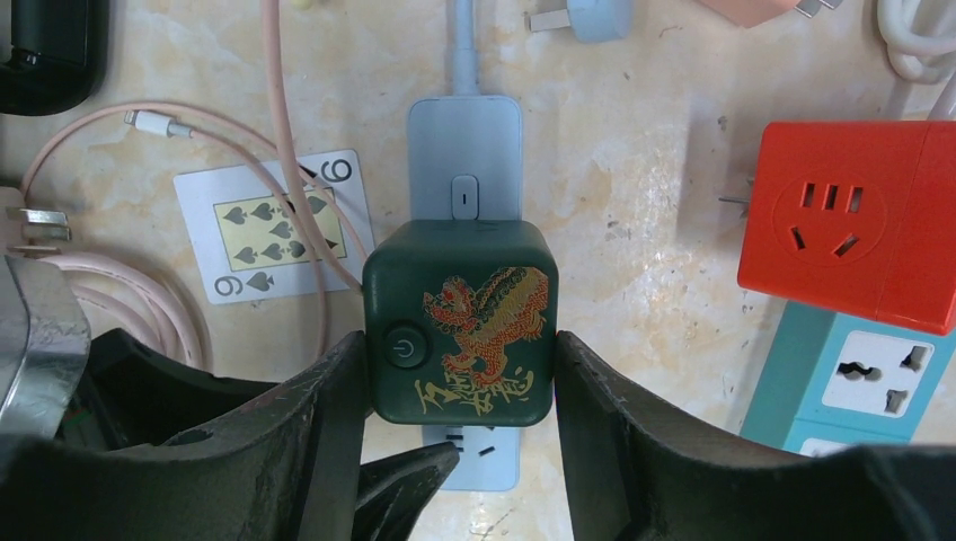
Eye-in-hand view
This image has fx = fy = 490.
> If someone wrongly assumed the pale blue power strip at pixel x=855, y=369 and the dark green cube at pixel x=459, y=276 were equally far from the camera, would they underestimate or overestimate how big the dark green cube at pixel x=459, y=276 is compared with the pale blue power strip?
overestimate
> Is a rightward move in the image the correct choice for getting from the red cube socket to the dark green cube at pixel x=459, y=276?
no
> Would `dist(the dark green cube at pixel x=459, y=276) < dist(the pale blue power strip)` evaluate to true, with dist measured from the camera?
yes
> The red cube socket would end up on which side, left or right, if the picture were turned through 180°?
left
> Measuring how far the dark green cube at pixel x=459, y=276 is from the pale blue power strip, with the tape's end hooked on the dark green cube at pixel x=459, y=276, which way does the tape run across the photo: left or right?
right
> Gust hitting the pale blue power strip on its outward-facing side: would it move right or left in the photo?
left
